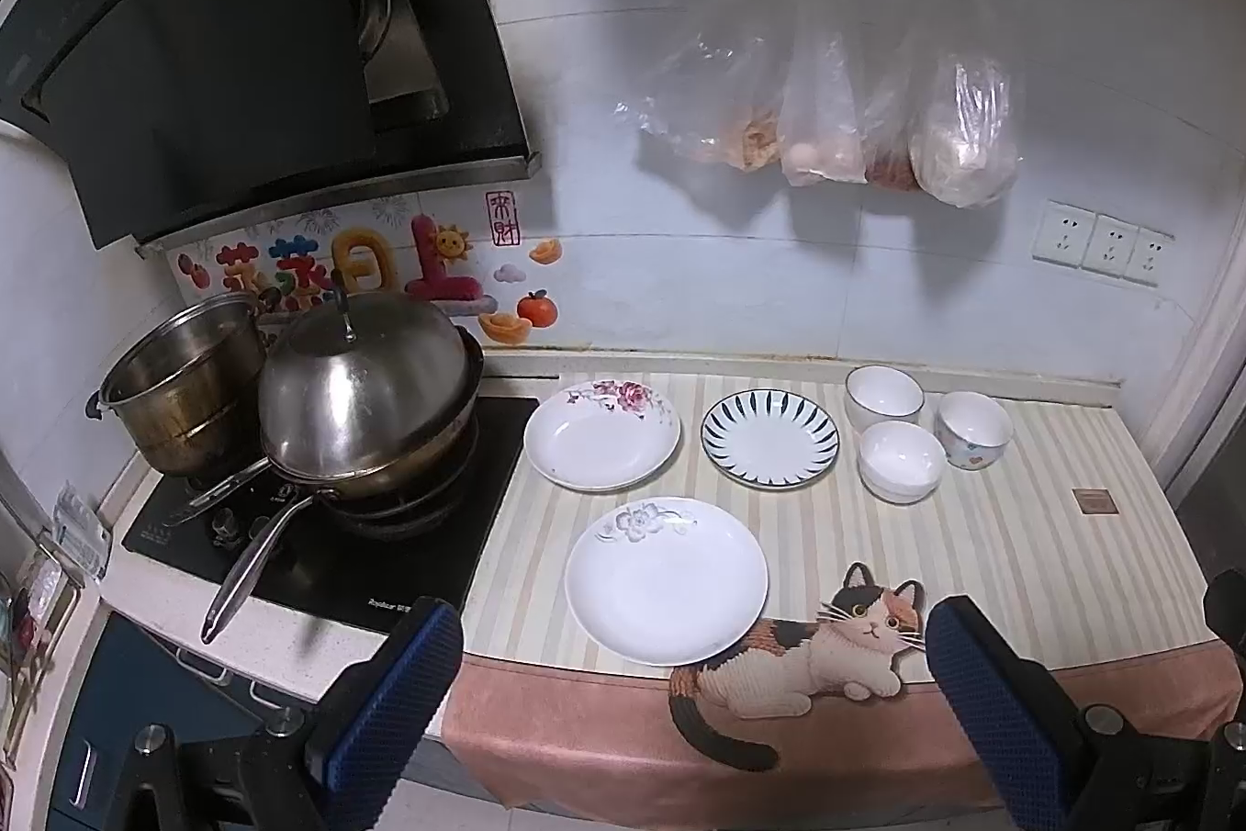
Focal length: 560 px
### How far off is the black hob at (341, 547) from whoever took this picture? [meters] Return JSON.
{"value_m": 0.610}

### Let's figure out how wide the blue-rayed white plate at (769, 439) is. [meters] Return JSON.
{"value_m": 0.186}

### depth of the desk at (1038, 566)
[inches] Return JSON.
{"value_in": 23.3}

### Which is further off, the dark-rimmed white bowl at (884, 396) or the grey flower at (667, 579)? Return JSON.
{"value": "dark-rimmed white bowl"}

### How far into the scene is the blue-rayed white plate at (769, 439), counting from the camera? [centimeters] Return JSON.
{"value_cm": 75.7}

